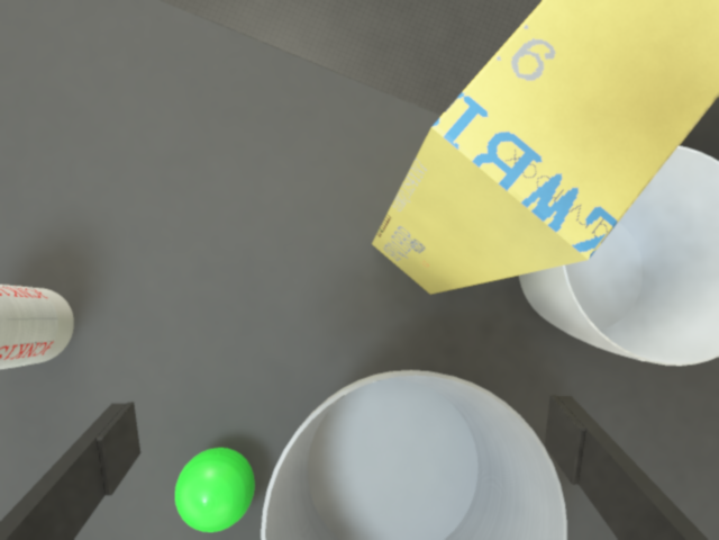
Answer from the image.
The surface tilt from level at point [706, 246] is 81°.
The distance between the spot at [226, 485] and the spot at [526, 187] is 20cm.
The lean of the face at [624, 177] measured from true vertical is 90°.
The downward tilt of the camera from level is 84°.
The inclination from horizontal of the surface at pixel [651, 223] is 77°.
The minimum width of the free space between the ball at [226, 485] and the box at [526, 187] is 14cm.
